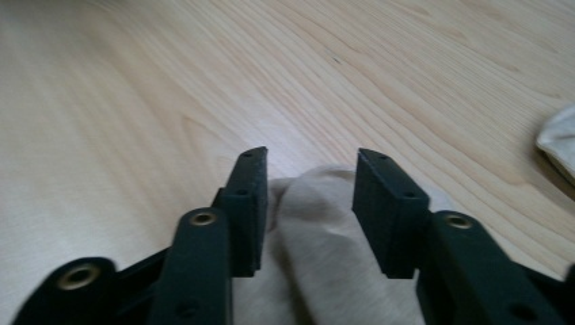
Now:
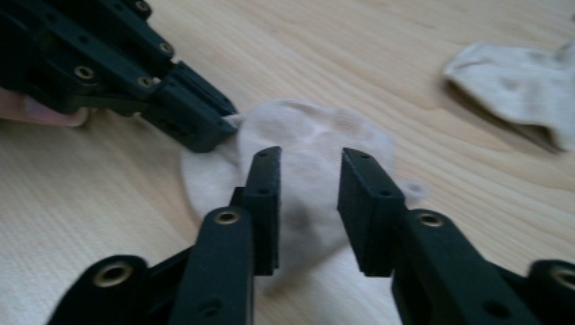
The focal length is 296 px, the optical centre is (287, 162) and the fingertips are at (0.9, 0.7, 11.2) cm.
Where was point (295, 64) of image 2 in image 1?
[360, 108]
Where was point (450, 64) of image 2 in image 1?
[546, 131]
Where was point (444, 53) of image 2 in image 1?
[531, 107]
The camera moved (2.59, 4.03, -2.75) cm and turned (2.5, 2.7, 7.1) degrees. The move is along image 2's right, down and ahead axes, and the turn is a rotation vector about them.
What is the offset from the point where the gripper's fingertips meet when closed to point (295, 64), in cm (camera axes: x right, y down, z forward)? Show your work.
Same point in image 1: (360, 108)
Lens distortion: small
Corrected for the turn = (360, 108) rotated by (-2.5, -2.7, -7.1) degrees = (339, 114)
Parallax in y = 114 − 64 = 50 px
Pixels from centre = 114 − 162 = -48 px
Depth = (focal length × move down − pixels from centre × move ahead) / parallax = (296 × 4.03 − (-48) × (-2.75)) / 50 = (1192.88 − 132) / 50 = 1060.88 / 50 = 21.2 cm
Right of the camera = (x − centre x) × depth / focal length = (295 − 287) × 21.2 / 296 = 0.6 cm
Down from the camera = (y − centre y) × depth / focal length = (64 − 162) × 21.2 / 296 = -7.0 cm
From the fingertips = (right, down, depth) − fingertips = (0.6, -7.0, 21.2) − (0.9, 0.7, 11.2) = (-0.3, -7.7, 10.0) cm
Would closing now pinch that exact spot? no
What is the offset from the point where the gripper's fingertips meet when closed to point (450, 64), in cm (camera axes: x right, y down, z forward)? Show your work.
Same point in image 1: (546, 131)
Lens distortion: small
Corrected for the turn = (546, 131) rotated by (-2.5, -2.7, -7.1) degrees = (516, 115)
Parallax in x = 516 − 450 = 66 px
Pixels from centre = 516 − 287 = 229 px
Depth = (focal length × move right − pixels from centre × move ahead) / parallax = (296 × 2.59 − 229 × (-2.75)) / 66 = (766.64 − (-629.75)) / 66 = 1396.39 / 66 = 21.2 cm
Right of the camera ≈ 11.9 cm
Down from the camera ≈ -7.1 cm
From the fingertips = (right, down, depth) − fingertips = (11.9, -7.1, 21.2) − (0.9, 0.7, 11.2) = (11.0, -7.8, 10.0) cm
Would closing now pinch that exact spot? no
